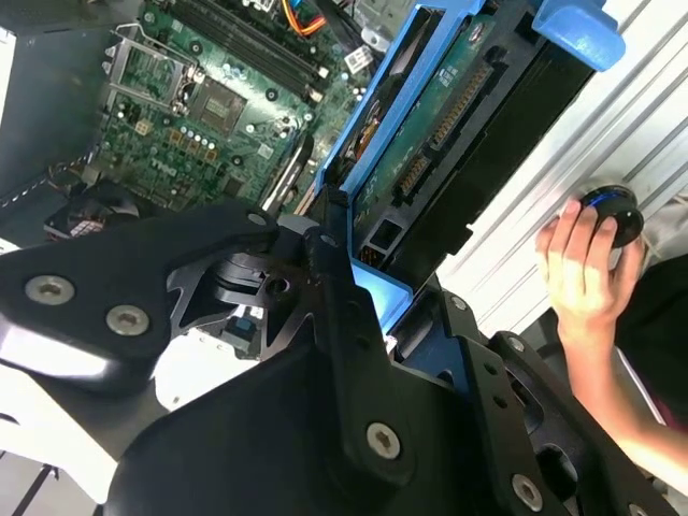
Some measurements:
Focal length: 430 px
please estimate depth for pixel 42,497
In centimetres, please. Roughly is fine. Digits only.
117
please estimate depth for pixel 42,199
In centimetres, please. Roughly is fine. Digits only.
35
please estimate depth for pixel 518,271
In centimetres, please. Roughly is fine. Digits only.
51
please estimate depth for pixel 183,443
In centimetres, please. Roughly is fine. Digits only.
6
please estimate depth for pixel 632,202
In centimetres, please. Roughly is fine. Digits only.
42
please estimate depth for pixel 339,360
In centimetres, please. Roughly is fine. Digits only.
7
